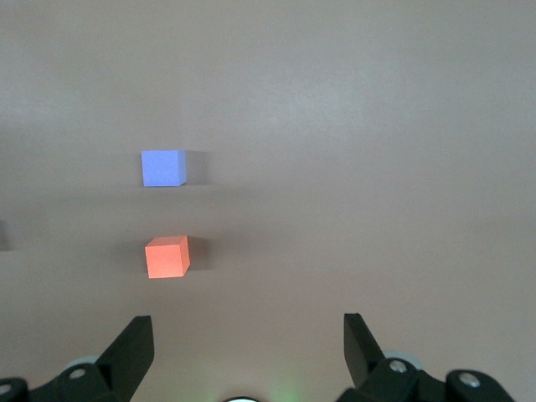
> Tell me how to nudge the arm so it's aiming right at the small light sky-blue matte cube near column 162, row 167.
Shift 6.5 inches left and 2.9 inches up.
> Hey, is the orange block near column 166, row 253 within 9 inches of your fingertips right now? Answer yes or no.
No.
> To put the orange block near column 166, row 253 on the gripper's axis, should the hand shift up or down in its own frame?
Move the gripper down.
